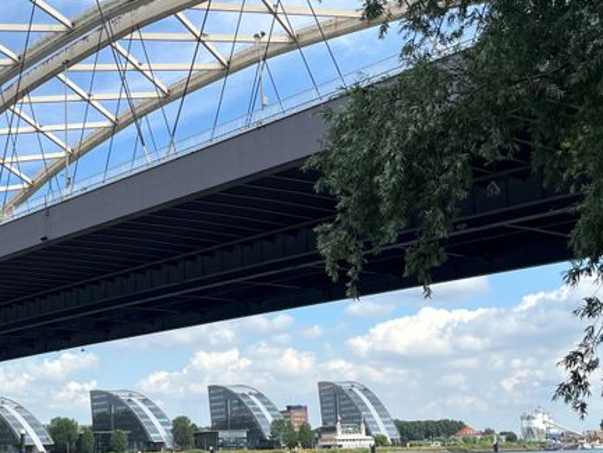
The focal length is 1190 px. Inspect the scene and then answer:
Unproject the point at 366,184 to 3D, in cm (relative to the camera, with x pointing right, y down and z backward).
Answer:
(70, -46, -1304)

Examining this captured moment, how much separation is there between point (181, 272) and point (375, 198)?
33832 mm

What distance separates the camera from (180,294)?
50306mm

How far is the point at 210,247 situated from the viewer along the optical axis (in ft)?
142

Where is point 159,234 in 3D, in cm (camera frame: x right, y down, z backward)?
(-496, 30, -4139)

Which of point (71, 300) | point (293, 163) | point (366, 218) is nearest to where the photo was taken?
point (366, 218)

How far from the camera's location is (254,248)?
140 ft

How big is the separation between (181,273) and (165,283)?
1188mm

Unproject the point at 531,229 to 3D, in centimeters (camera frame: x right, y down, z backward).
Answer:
(683, 6, -3680)

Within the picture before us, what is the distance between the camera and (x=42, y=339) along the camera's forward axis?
2744 inches

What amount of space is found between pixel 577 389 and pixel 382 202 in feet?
10.2

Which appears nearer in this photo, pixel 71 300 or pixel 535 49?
pixel 535 49

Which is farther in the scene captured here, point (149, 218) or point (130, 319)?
point (130, 319)

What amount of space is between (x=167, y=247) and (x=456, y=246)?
34.4ft

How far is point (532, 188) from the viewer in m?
31.7

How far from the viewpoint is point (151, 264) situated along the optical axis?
4647 centimetres

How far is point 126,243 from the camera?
42597 mm

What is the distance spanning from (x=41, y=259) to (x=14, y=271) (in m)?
2.94

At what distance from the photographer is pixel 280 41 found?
5077cm

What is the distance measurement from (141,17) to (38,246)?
453 inches

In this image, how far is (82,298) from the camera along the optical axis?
52988mm

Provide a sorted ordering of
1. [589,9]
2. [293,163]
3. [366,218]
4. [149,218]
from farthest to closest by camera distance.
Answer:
[149,218], [293,163], [366,218], [589,9]

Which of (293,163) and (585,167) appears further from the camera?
(293,163)
